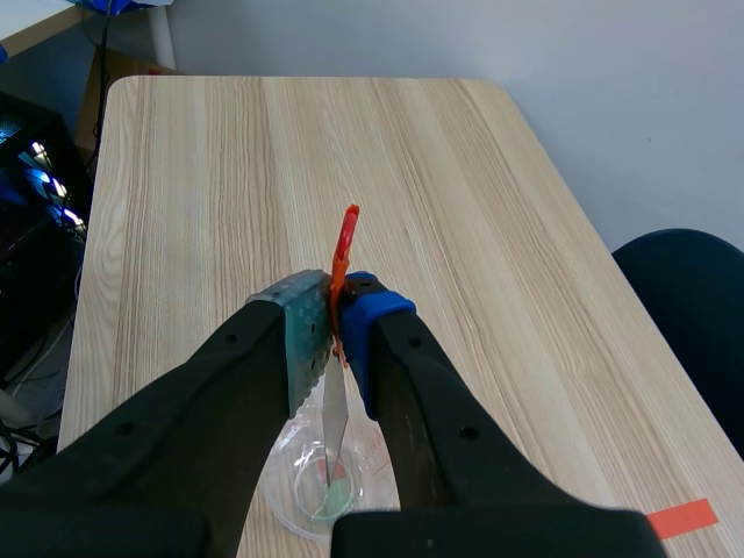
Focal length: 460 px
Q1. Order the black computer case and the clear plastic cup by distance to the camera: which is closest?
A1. The clear plastic cup

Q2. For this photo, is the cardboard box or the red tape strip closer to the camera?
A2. The red tape strip

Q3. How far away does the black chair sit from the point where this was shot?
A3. 504 mm

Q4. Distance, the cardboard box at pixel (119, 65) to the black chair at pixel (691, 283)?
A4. 1135 mm

